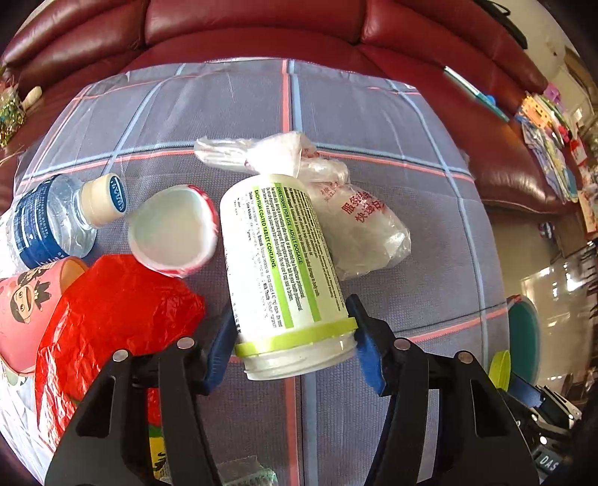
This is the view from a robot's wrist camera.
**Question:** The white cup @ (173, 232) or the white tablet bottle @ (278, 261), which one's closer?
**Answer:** white tablet bottle

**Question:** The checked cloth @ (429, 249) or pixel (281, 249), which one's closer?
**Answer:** pixel (281, 249)

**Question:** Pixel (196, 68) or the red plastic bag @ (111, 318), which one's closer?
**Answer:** red plastic bag @ (111, 318)

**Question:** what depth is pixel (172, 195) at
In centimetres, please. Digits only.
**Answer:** 12.0

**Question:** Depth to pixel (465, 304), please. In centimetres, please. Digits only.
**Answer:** 14.4

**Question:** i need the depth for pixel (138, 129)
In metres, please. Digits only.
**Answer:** 0.171

